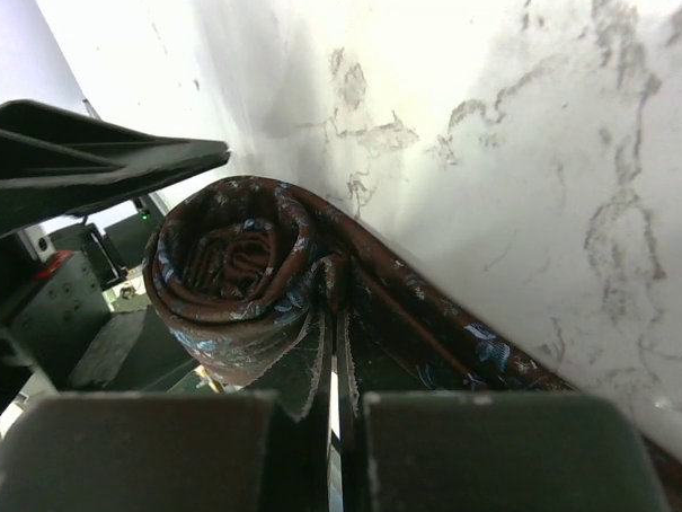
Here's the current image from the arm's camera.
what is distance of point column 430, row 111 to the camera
About 83 millimetres
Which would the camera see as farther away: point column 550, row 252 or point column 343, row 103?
Point column 343, row 103
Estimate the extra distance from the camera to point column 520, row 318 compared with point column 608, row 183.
About 30 millimetres
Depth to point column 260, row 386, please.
About 81 millimetres
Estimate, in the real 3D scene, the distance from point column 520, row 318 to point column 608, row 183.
About 38 millimetres
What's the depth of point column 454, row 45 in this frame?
About 71 millimetres
